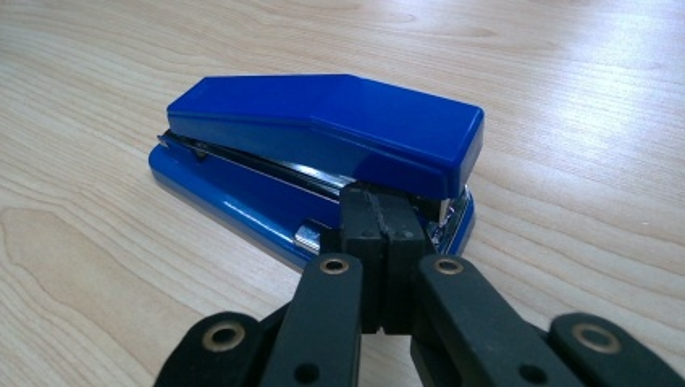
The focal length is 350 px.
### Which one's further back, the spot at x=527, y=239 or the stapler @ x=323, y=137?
Out of the spot at x=527, y=239 and the stapler @ x=323, y=137, the one further from the camera is the spot at x=527, y=239.

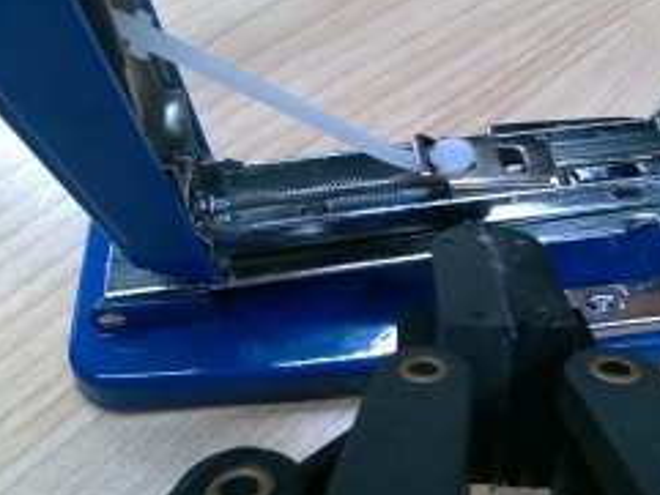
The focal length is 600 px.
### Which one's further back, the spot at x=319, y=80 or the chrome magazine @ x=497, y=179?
Out of the spot at x=319, y=80 and the chrome magazine @ x=497, y=179, the one further from the camera is the spot at x=319, y=80.

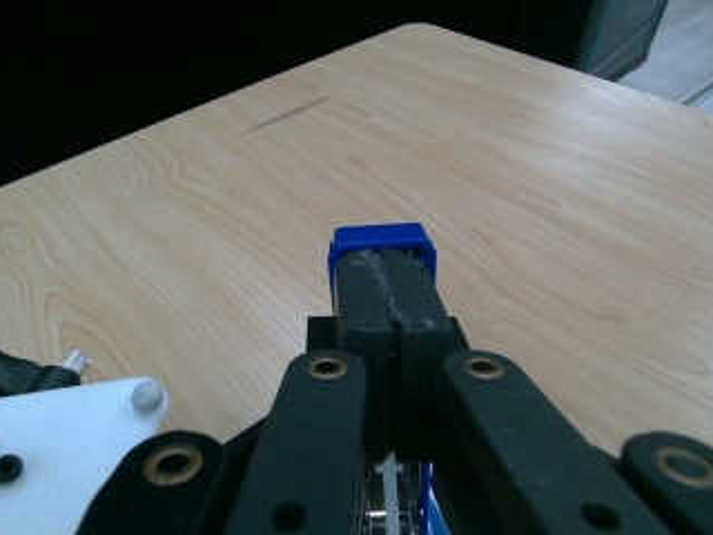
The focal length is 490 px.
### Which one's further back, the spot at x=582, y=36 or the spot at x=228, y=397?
Out of the spot at x=582, y=36 and the spot at x=228, y=397, the one further from the camera is the spot at x=582, y=36.

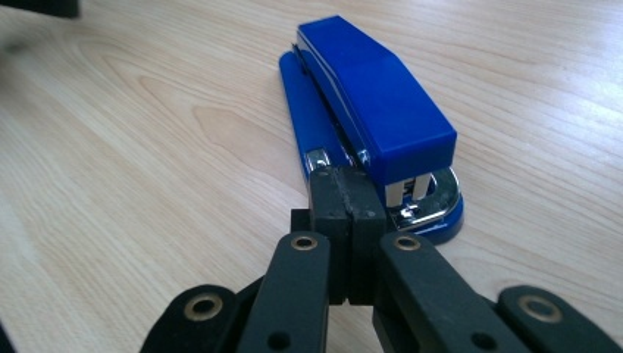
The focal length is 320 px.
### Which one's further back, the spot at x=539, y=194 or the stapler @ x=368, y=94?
Out of the spot at x=539, y=194 and the stapler @ x=368, y=94, the one further from the camera is the spot at x=539, y=194.

